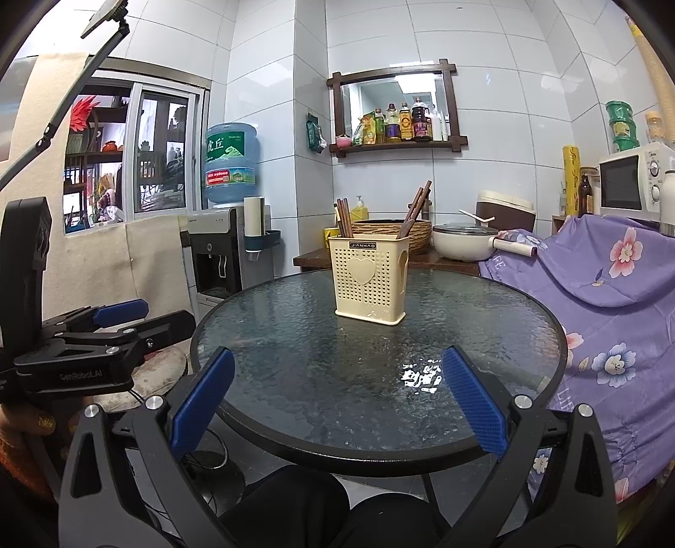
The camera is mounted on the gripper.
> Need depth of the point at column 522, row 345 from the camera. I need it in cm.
It's about 33.4 cm away.
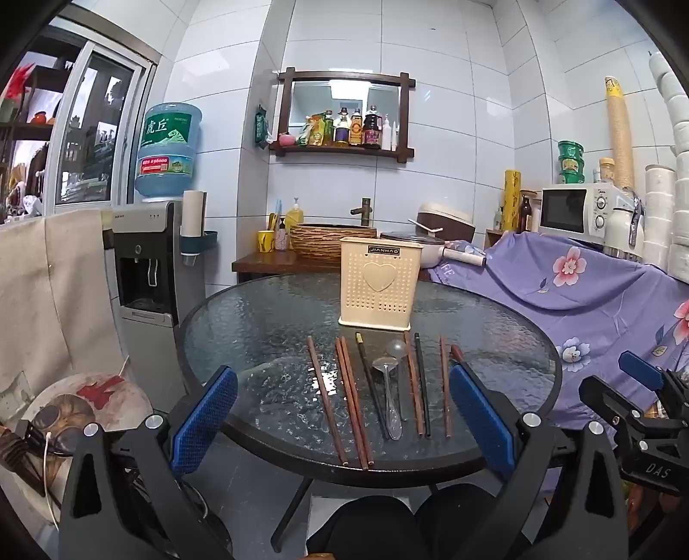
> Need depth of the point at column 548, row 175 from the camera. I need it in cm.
It's about 97.6 cm away.
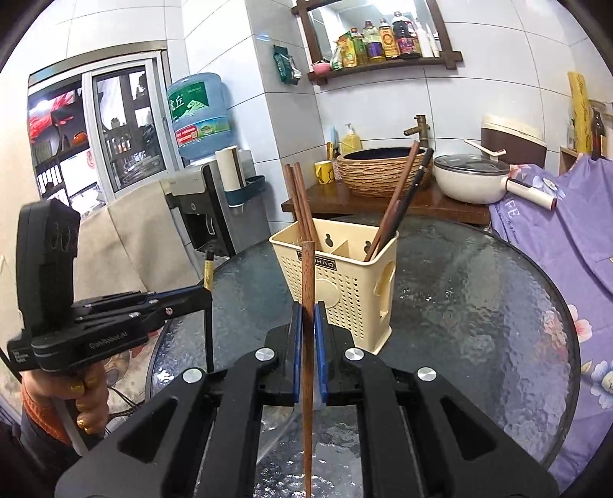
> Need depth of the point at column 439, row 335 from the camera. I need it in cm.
It's about 27.8 cm away.
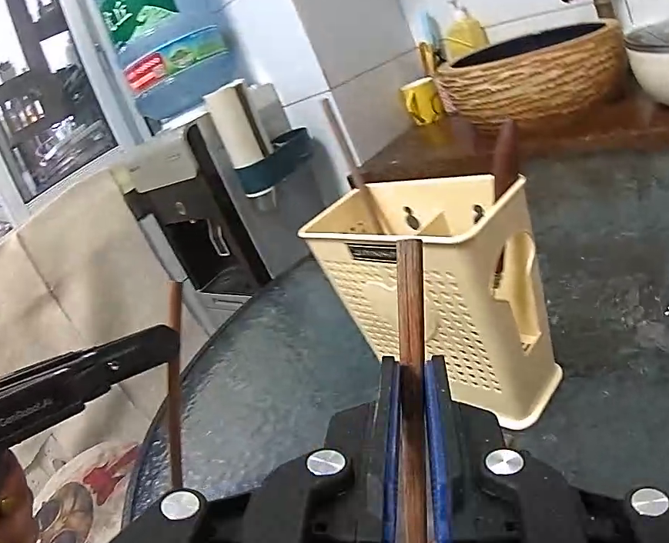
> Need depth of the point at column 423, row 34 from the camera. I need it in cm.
It's about 115.7 cm away.
